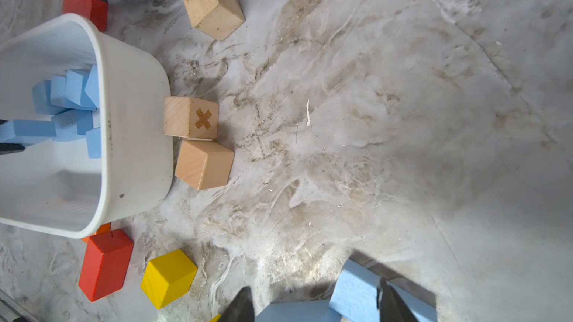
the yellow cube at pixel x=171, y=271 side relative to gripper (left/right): Left.
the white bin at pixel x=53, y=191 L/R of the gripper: Left.
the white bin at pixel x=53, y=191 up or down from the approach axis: Down.
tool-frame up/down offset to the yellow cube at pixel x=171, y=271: 0.092 metres down.
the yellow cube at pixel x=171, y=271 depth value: 0.218 metres.
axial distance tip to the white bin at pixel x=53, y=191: 0.195 metres.
